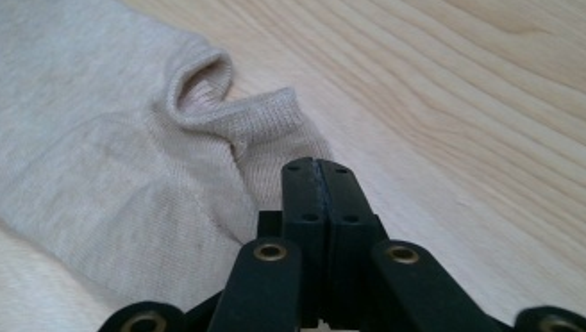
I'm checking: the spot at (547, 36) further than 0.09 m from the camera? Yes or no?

Yes

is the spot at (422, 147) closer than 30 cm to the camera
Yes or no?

Yes

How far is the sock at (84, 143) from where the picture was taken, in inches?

4 in

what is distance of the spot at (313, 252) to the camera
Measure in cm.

7 cm

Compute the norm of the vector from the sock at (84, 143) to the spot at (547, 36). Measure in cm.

17 cm

